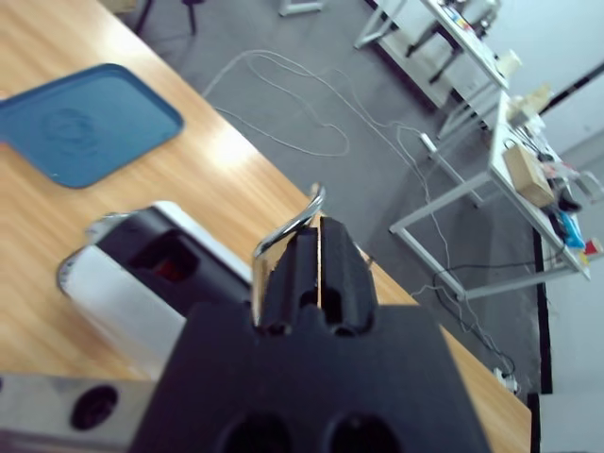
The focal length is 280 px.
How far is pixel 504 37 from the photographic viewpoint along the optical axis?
3.053m

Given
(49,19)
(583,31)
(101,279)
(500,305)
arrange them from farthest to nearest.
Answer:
(583,31)
(500,305)
(49,19)
(101,279)

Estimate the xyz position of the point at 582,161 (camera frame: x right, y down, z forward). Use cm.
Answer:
(324.9, -93.3, 324.4)

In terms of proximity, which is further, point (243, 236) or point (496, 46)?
point (496, 46)

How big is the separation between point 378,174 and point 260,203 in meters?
1.777

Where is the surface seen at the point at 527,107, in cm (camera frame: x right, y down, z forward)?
(141.2, -86.5, 179.2)

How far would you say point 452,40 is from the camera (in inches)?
117.69

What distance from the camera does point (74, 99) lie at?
1.407ft

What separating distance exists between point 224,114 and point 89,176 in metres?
1.343

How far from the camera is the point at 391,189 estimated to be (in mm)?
2140

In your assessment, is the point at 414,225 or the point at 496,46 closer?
the point at 414,225

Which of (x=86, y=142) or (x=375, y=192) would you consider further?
(x=375, y=192)

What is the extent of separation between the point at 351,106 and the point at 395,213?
1.011 metres

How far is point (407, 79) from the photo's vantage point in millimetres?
3242

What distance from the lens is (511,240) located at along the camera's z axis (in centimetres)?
291.2

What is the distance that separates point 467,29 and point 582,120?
6.299ft

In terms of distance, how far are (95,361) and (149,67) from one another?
0.518 meters

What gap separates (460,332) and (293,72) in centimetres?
219.6

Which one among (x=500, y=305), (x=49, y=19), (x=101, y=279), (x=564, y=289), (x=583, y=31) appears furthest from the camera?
(x=583, y=31)

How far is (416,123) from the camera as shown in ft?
9.437

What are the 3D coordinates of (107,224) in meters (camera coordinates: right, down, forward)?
(-0.158, -0.013, 0.218)

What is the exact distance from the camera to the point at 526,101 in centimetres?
180.3

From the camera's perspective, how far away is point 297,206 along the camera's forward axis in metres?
0.581
